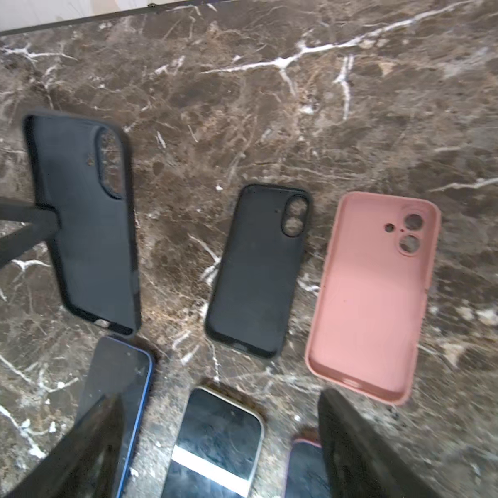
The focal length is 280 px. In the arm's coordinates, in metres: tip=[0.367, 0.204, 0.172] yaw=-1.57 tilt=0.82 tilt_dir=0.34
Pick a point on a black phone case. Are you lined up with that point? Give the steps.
Black phone case: at (260, 262)
Where the gripper would land if lowered straight down: (280, 362)
Gap right in the picture ≈ -0.012 m
Gap up in the picture ≈ 0.083 m
Picture right, in the arm's axes = (cos(yaw), sin(yaw)) = (cos(-1.57), sin(-1.57)) = (0.001, -1.000)
Picture up, in the arm's axes = (-sin(yaw), cos(yaw)) = (1.000, 0.001)
Move = gap right * picture right + gap up * picture up = -0.012 * (0.001, -1.000) + 0.083 * (1.000, 0.001) = (0.083, 0.012) m
New position = tip + move = (0.367, 0.204) + (0.083, 0.012) = (0.450, 0.216) m
Length of the move = sqrt(0.083^2 + 0.012^2) = 0.084 m
Lined up (within 0.02 m)? 0.084 >= 0.02, so no
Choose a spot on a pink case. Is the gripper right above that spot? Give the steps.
Pink case: at (377, 279)
Where the gripper would land if lowered straight down: (280, 362)
Gap right in the picture ≈ 0.083 m
Gap up in the picture ≈ 0.062 m
Picture right, in the arm's axes = (cos(yaw), sin(yaw)) = (cos(-1.57), sin(-1.57)) = (0.001, -1.000)
Picture up, in the arm's axes = (-sin(yaw), cos(yaw)) = (1.000, 0.001)
Move = gap right * picture right + gap up * picture up = 0.083 * (0.001, -1.000) + 0.062 * (1.000, 0.001) = (0.062, -0.083) m
New position = tip + move = (0.367, 0.204) + (0.062, -0.083) = (0.429, 0.121) m
Length of the move = sqrt(0.062^2 + (-0.083)^2) = 0.104 m
Lined up (within 0.02 m)? 0.104 >= 0.02, so no
